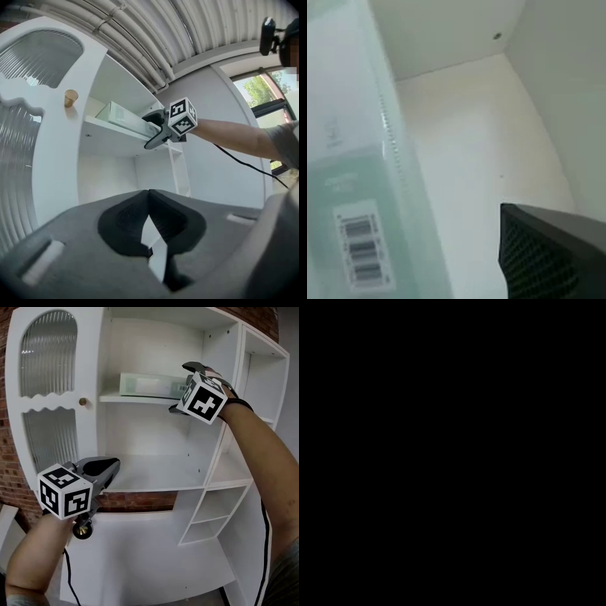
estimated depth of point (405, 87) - 32.8 centimeters.
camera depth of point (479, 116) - 34.6 centimeters.
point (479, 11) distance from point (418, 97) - 16.9 centimeters.
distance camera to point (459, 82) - 34.9 centimeters.
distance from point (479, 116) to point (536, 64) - 12.6 centimeters.
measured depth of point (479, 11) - 24.5 centimeters.
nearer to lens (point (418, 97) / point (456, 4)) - Point (456, 4).
